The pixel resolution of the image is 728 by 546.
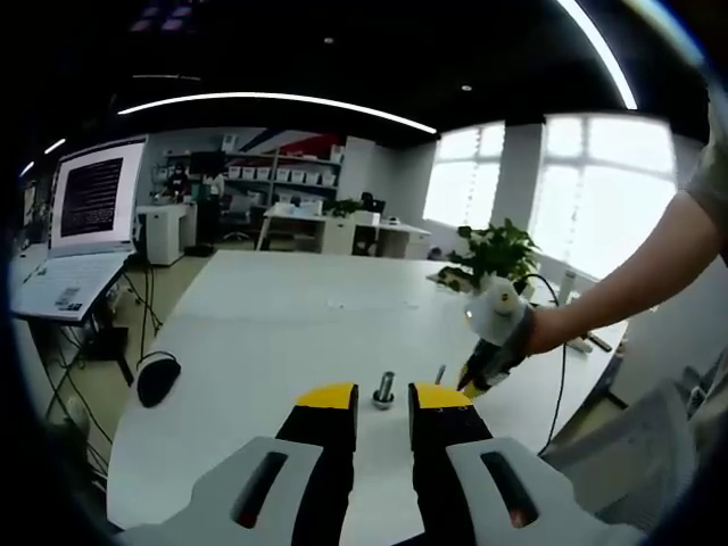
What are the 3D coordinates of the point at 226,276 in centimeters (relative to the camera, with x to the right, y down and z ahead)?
(-54.4, -0.2, 72.1)

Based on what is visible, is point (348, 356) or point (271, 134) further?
point (271, 134)

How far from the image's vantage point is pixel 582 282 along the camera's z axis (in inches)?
70.68

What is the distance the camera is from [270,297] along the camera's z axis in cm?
65.3

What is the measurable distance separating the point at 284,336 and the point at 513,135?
347.8 centimetres

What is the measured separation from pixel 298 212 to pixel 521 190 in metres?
3.01

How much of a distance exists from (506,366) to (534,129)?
3.27 meters

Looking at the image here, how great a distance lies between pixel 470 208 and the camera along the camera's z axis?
3476 millimetres

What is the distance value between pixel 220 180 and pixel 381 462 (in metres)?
4.74

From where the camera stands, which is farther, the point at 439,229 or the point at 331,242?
the point at 439,229

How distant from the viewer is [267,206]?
192.35 inches

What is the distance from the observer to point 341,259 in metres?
1.20

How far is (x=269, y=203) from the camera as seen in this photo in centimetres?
489.3

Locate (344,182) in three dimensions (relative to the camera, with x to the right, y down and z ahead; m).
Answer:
(-0.904, -2.289, 5.444)

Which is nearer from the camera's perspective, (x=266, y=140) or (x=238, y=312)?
(x=238, y=312)

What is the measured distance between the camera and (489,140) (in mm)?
3011

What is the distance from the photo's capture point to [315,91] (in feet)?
11.00

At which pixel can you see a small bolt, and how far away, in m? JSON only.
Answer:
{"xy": [385, 389], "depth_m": 0.346}
